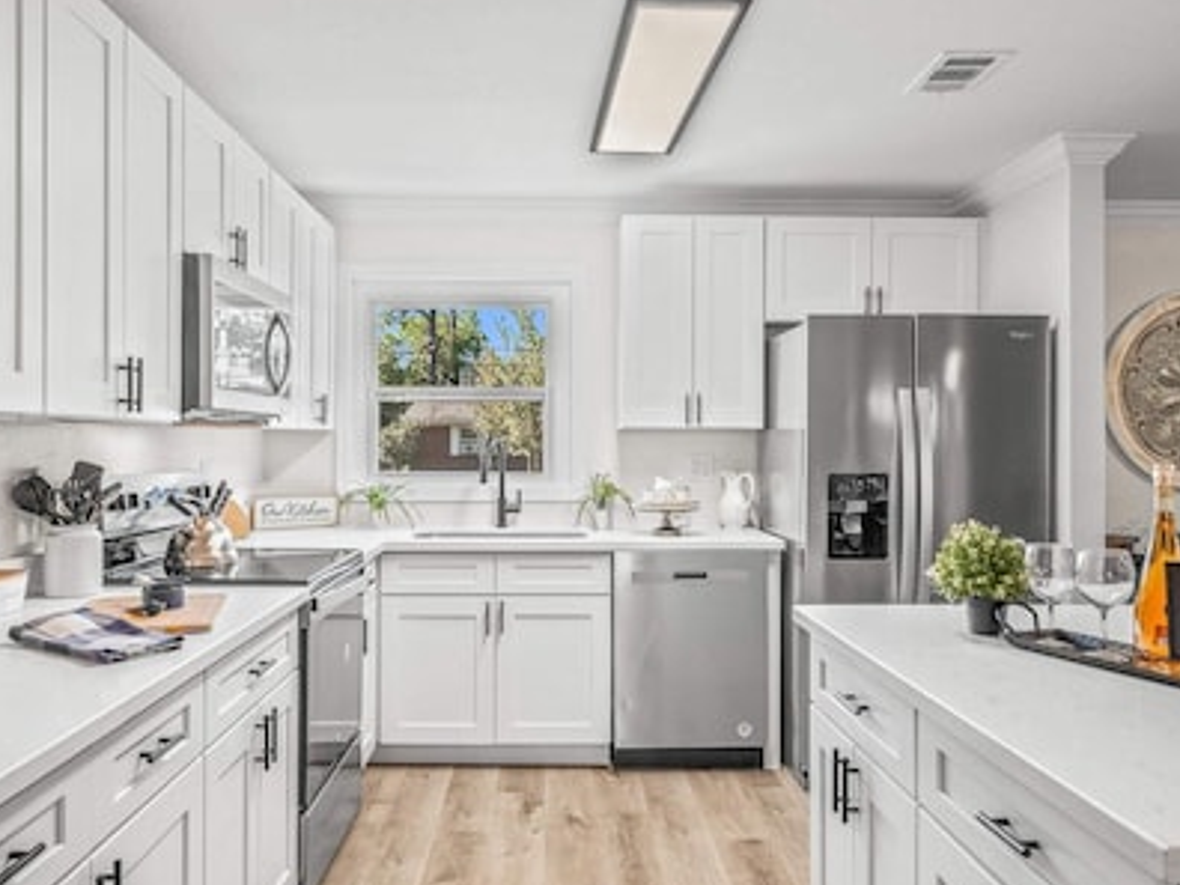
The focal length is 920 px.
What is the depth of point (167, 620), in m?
2.010
